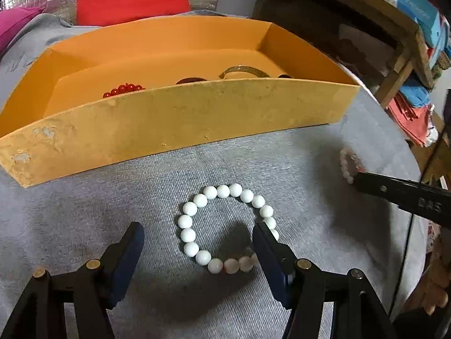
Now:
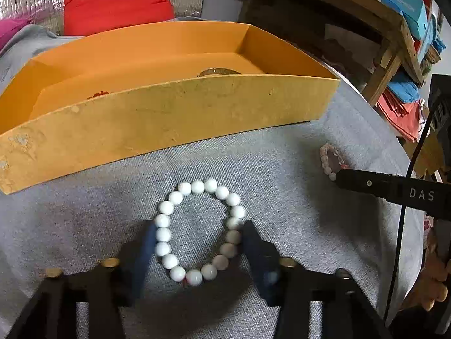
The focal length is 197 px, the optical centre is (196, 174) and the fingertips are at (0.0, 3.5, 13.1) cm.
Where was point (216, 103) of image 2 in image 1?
[251, 105]
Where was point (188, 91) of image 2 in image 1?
[227, 91]
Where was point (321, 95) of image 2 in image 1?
[343, 100]
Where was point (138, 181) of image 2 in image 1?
[172, 177]
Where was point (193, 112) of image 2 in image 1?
[228, 112]
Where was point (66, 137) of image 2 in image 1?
[98, 131]
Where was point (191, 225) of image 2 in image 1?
[224, 223]
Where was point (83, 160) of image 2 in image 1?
[113, 155]
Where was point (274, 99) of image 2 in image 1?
[303, 103]
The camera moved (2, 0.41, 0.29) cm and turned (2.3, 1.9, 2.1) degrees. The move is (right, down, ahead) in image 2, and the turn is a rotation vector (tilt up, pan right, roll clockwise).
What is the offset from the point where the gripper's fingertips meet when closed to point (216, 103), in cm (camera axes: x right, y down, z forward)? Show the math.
Match in image 1: (251, 105)
Lens distortion: too large to triangulate
Estimated depth ≈ 13.7 cm
Right of the camera ≈ 1.4 cm
Down from the camera ≈ -5.1 cm
Offset = (right, down, depth) − fingertips = (1.4, -5.1, 13.7) − (0.0, 3.5, 13.1) = (1.4, -8.6, 0.6) cm
Between the fingers? no
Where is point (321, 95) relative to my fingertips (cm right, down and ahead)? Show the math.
Match in image 1: (343, 100)
Lens distortion: too large to triangulate
Estimated depth ≈ 16.6 cm
Right of the camera ≈ 13.1 cm
Down from the camera ≈ -8.4 cm
Offset = (right, down, depth) − fingertips = (13.1, -8.4, 16.6) − (0.0, 3.5, 13.1) = (13.1, -11.9, 3.5) cm
Between the fingers? no
